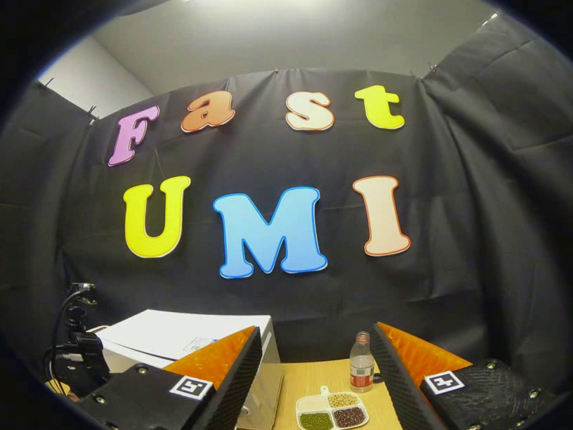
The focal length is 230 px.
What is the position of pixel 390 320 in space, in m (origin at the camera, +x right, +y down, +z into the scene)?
(0.342, 0.397, 0.614)

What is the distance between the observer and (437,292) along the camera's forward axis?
0.60 m

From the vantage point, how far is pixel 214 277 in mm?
689

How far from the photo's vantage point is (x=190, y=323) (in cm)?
46.6

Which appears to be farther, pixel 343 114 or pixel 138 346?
pixel 343 114

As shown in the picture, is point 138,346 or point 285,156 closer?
point 138,346

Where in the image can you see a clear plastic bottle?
[361,370]

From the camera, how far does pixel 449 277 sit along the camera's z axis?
59.3 centimetres

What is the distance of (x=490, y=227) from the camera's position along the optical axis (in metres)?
0.50

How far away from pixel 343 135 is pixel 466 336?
962mm

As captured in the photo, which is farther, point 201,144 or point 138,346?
point 201,144

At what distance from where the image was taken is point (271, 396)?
1.077 feet

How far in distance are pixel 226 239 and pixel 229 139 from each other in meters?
0.40

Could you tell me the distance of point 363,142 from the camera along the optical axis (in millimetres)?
741

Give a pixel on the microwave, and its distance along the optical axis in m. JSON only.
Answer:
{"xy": [190, 338], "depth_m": 0.380}

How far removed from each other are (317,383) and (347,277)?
0.39 m

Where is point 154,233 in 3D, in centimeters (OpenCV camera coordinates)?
(-48.0, 6.3, 70.3)

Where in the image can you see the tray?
(331, 410)

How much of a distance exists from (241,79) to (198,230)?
74.6cm

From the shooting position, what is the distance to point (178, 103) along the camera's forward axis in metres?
0.79
